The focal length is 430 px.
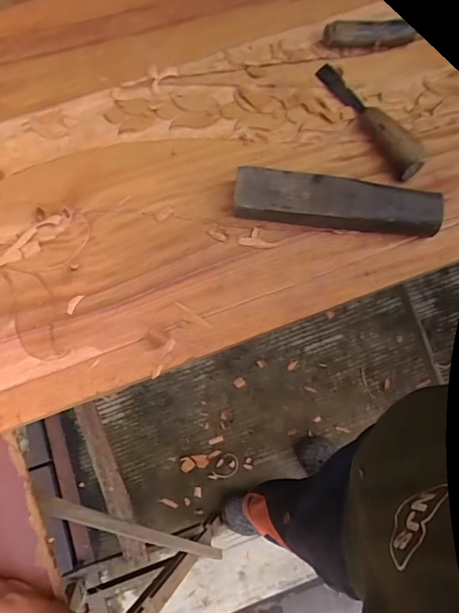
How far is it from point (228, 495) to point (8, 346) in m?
1.01

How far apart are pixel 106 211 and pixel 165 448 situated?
99.5cm

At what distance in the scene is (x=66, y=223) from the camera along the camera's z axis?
0.58 m

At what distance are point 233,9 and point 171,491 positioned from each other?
1257mm

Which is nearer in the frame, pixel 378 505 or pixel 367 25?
pixel 378 505

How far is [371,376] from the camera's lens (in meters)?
1.40

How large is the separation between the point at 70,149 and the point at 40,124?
5.7cm

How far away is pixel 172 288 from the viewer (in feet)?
1.82

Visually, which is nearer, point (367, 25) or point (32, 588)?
point (32, 588)

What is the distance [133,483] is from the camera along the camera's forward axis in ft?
4.46

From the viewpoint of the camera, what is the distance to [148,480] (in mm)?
1361

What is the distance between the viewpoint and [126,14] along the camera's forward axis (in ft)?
2.00

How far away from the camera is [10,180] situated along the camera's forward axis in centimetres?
58.0

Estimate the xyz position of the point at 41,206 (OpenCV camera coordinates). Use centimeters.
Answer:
(-24.7, -13.2, 57.0)

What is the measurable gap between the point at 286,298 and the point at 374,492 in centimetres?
23.9

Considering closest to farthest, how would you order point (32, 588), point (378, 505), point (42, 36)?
1. point (378, 505)
2. point (32, 588)
3. point (42, 36)

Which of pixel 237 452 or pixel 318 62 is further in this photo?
pixel 237 452

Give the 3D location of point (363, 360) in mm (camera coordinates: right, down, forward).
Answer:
(437, 177, 1416)

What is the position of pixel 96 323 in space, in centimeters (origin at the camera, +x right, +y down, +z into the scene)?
(-16.8, 2.2, 54.7)

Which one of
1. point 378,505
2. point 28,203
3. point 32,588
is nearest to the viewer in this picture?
point 378,505

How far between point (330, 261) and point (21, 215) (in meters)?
0.41

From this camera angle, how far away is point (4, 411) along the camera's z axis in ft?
1.70

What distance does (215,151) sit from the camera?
23.32 inches
